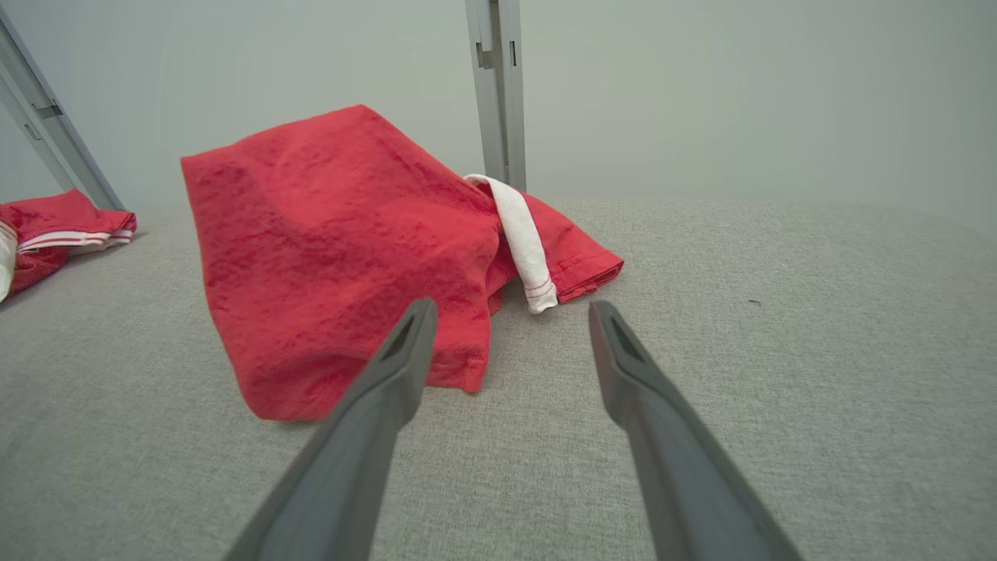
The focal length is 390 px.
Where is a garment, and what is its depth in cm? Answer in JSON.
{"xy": [334, 249], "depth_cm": 17.7}
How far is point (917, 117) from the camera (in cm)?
54.2
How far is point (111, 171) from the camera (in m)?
0.904
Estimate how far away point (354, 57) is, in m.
0.657
